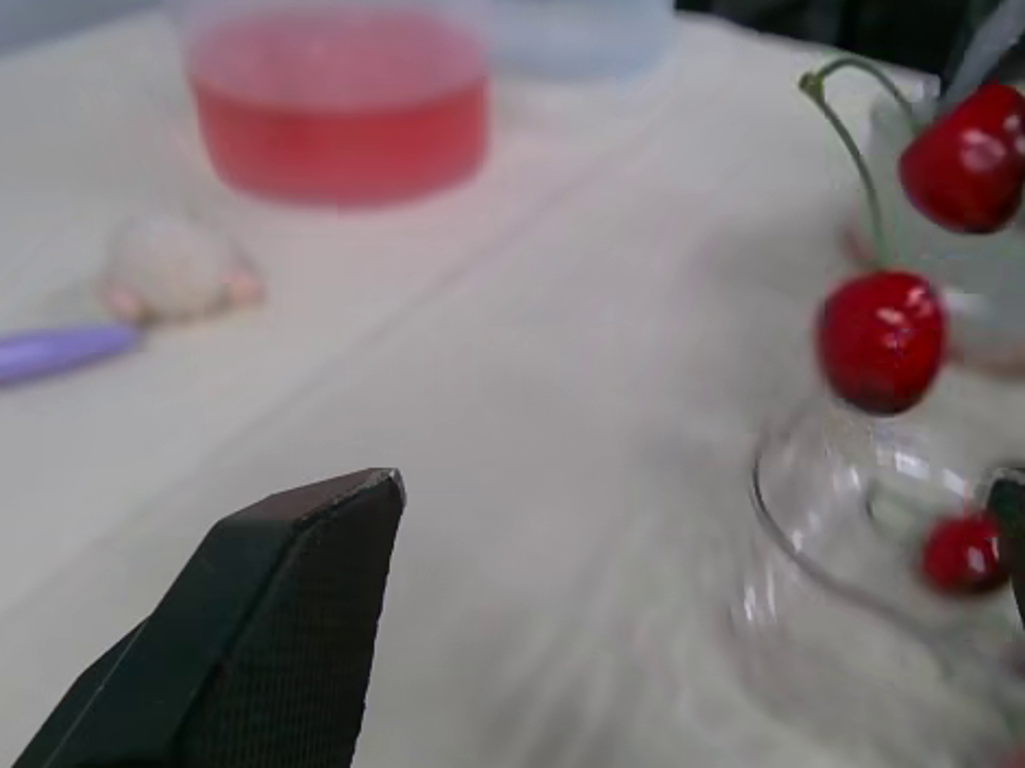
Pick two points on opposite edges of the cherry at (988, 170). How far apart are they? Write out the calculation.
Real span ~ 2.3 cm
Edges: (938, 120), (1019, 201)
Span in the image = sqrt((1019 - 938)**2 + (201 - 120)**2) = 115 px
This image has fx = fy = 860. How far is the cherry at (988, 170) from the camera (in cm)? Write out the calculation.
Depth = focal length * real span / span in the image = 860 * 2.3 / 115 = 17.2 cm
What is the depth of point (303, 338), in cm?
36.8
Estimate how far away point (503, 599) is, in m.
0.276
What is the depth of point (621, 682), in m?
0.257
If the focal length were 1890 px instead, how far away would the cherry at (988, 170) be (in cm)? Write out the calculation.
Depth = focal length * real span / span in the image = 1890 * 2.3 / 115 = 37.8 cm
